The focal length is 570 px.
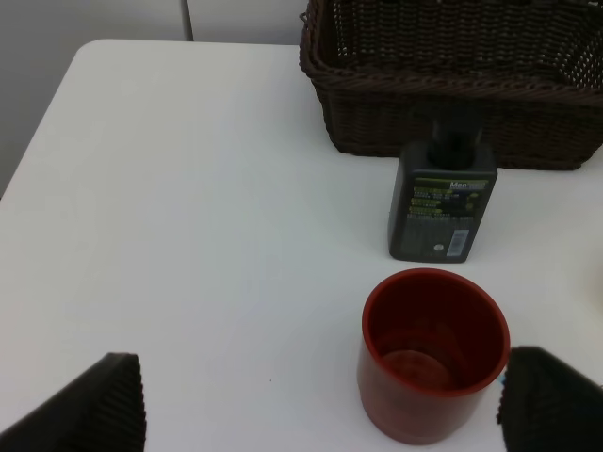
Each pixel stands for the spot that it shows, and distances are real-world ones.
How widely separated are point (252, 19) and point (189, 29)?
7.7 cm

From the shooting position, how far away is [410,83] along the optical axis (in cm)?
43.9

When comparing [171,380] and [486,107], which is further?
[486,107]

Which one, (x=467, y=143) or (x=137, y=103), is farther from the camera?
(x=137, y=103)

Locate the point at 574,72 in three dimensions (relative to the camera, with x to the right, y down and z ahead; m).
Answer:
(0.278, -0.153, 0.588)

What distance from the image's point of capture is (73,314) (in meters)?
0.42

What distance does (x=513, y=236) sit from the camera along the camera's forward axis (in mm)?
472

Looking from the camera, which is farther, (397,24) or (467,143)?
(397,24)

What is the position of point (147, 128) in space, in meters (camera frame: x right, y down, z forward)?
(-0.147, -0.091, 0.554)

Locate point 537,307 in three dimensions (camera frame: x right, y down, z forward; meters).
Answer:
(0.175, 0.063, 0.427)

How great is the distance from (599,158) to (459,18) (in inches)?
7.70

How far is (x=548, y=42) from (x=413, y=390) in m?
0.44

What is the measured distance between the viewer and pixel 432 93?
43.9 cm

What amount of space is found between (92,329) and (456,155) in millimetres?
278

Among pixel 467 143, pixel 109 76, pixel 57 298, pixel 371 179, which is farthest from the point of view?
pixel 109 76

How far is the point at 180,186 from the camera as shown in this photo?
504 millimetres

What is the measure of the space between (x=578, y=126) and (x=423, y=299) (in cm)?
22.0

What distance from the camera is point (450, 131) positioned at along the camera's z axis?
35.5 cm

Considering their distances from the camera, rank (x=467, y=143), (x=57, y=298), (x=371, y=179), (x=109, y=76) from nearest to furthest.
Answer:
(x=467, y=143)
(x=57, y=298)
(x=371, y=179)
(x=109, y=76)

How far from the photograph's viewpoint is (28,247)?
459 millimetres

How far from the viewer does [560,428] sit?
9.7 centimetres

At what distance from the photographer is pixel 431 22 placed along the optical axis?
23.46 inches

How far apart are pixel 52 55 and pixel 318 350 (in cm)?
55.4
